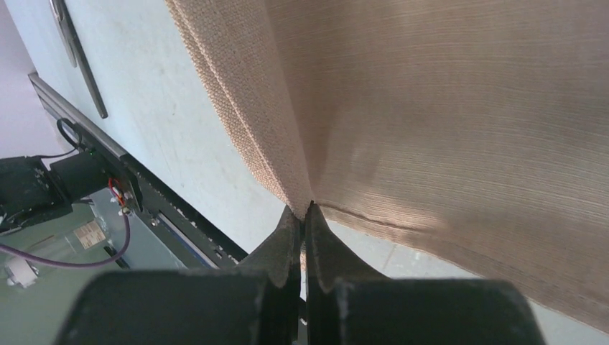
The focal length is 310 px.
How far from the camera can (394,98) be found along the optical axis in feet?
0.425

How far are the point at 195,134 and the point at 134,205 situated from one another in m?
0.275

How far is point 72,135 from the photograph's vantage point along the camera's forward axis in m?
0.504

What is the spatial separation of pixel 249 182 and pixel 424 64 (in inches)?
6.14

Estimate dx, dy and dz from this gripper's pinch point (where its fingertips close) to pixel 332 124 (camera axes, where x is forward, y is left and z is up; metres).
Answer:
(0.008, -0.014, 0.041)

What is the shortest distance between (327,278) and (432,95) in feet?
0.285

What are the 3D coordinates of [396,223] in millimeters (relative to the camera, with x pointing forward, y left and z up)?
(159, -46, -26)

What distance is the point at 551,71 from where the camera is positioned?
0.304ft

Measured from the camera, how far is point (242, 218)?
0.269m

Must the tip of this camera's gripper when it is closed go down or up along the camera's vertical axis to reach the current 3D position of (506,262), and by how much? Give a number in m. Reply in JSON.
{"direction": "down", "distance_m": 0.021}

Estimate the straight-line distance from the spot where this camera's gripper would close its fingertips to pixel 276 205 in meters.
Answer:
0.078

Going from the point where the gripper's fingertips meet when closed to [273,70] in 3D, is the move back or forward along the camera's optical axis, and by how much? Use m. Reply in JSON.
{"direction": "back", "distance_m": 0.032}

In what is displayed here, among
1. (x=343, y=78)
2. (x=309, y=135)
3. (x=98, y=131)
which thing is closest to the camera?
(x=343, y=78)

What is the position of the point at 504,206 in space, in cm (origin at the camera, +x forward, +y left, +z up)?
(12.0, -7.7, -1.3)

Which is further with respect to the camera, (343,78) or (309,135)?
(309,135)

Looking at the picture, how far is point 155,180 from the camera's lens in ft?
1.275

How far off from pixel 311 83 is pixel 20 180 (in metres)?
0.438

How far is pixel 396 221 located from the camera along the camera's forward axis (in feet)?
0.519

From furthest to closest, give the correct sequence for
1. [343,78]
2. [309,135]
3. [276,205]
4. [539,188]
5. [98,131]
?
[98,131]
[276,205]
[309,135]
[343,78]
[539,188]

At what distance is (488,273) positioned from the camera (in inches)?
5.23

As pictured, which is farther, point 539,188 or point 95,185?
point 95,185

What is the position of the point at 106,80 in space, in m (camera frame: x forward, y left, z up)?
(0.339, 0.222, 0.102)

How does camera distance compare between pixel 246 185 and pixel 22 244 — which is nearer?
pixel 246 185

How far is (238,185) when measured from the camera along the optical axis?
24.9cm

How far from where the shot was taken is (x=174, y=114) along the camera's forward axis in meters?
0.268

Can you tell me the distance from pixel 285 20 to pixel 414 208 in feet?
0.357

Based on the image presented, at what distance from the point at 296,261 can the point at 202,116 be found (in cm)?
18.5
